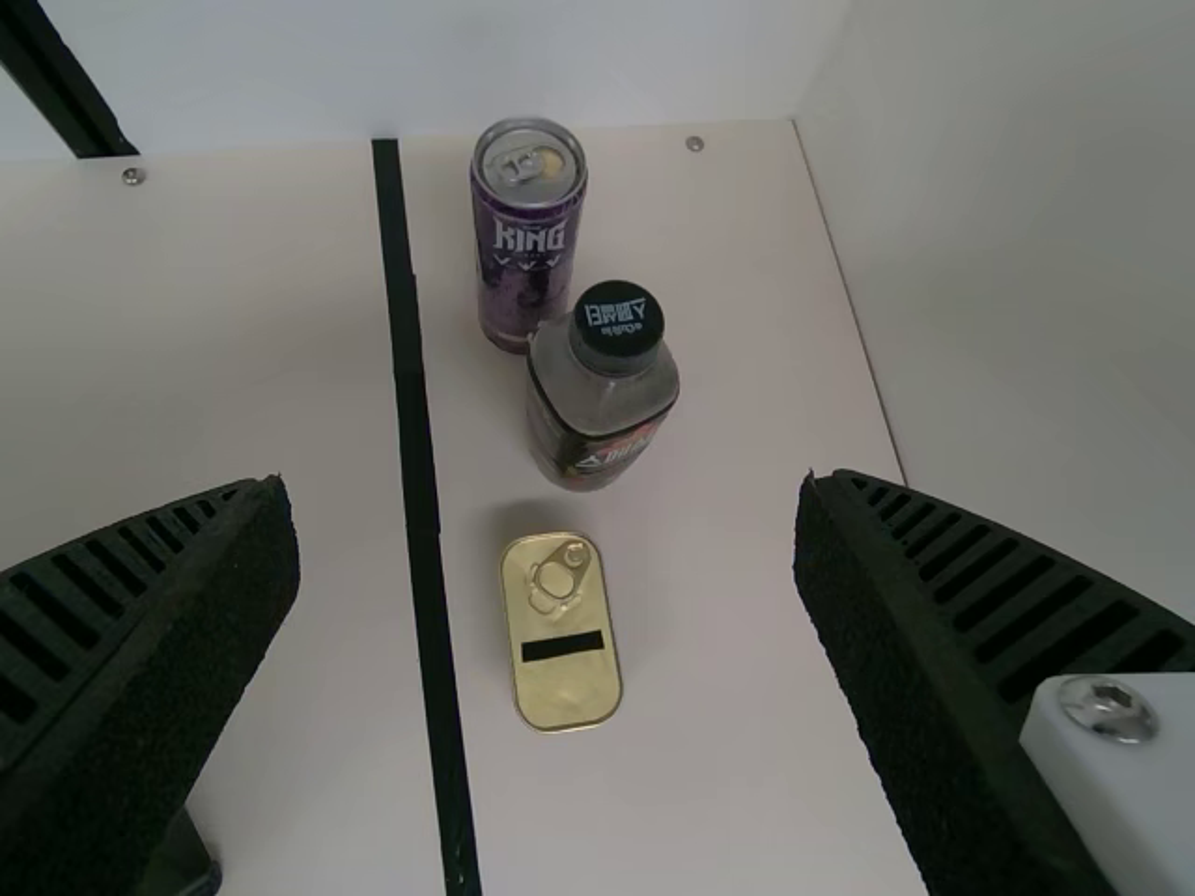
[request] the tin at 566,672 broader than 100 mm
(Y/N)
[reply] N
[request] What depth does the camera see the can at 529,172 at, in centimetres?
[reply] It's 34.9 cm away.
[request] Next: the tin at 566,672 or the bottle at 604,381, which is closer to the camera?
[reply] It's the bottle.
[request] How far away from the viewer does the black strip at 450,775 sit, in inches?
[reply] 15.5 in, roughly.
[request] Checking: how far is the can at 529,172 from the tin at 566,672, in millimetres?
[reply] Looks like 249 mm.
